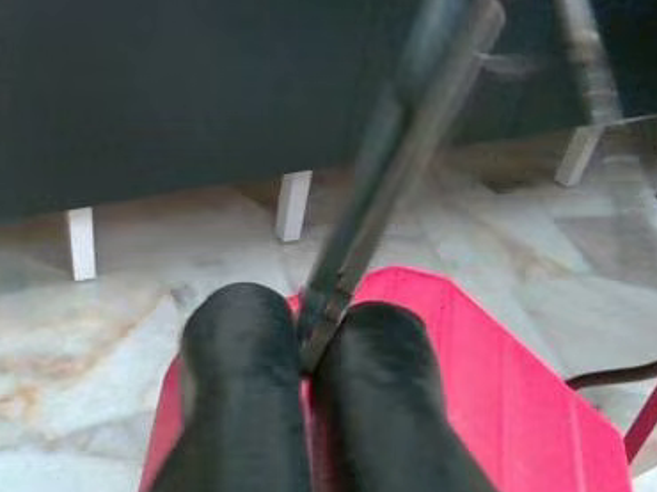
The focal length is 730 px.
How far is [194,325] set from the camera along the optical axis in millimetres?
90

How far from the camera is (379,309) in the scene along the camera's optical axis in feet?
0.311

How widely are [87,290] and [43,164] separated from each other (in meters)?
0.320

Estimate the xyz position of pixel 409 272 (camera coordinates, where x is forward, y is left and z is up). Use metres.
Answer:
(0.660, -0.071, -0.025)

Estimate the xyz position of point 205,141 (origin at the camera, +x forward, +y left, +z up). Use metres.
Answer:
(1.061, 0.184, 0.153)

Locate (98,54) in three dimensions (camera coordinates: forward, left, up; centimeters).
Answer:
(89.7, 29.0, 24.1)

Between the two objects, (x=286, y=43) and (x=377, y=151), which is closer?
(x=377, y=151)

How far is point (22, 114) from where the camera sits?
88.8cm

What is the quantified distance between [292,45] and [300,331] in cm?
99.6

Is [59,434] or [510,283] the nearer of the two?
[59,434]

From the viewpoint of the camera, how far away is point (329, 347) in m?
0.090

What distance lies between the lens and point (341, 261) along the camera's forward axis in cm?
9.1

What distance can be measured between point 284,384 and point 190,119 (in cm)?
98.4

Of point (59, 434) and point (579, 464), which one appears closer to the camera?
point (579, 464)

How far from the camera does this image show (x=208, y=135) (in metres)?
1.058

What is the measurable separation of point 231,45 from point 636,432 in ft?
2.233

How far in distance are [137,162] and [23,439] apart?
42.3 cm

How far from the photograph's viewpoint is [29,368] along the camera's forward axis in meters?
1.041

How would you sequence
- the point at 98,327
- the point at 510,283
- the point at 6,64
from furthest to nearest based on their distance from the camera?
the point at 510,283 > the point at 98,327 > the point at 6,64

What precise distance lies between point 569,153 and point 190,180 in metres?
1.007

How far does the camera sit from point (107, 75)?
919 mm

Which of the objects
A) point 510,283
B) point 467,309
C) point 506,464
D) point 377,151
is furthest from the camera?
point 510,283

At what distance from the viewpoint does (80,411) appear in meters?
0.996
